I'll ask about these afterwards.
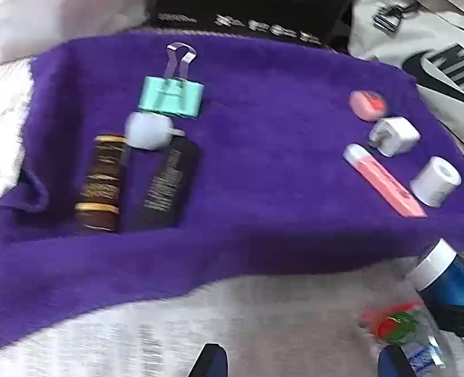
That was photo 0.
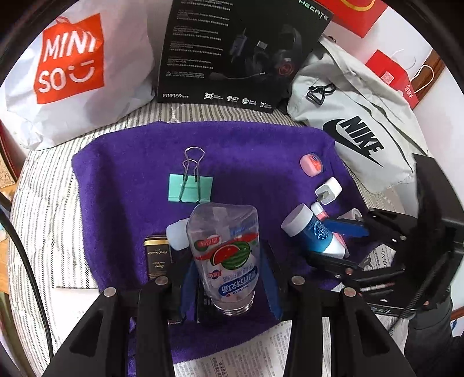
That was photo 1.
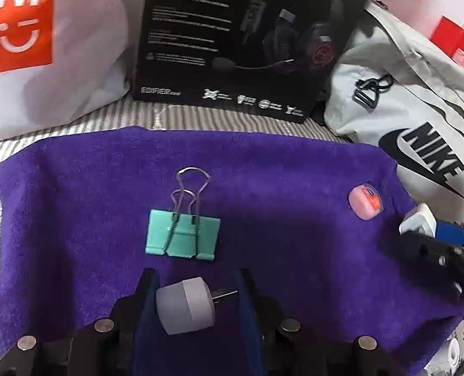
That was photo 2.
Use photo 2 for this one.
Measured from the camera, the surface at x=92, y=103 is 207 mm away.
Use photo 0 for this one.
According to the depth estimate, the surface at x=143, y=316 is 159 mm from the camera.
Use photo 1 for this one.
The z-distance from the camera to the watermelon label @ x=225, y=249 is 92 mm.
